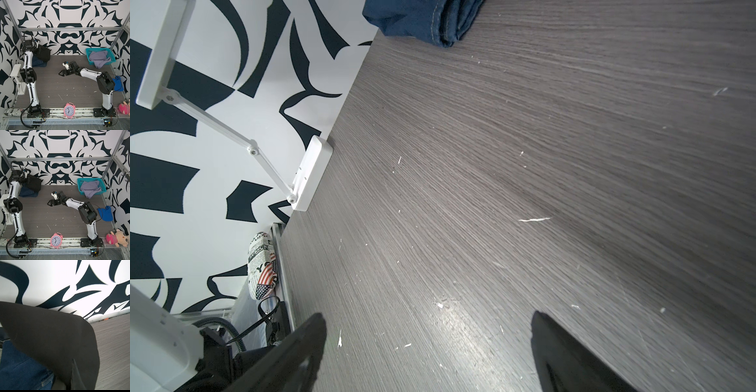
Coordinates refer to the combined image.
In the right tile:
1. Where do I need to move, side to side and up and down, to be pointing at the denim skirt @ (427,21)?
Left by 0.8cm, up by 15.0cm.
2. Along the approach direction, how far must the gripper still advance to reach the denim skirt @ (427,21)?
27.4cm.
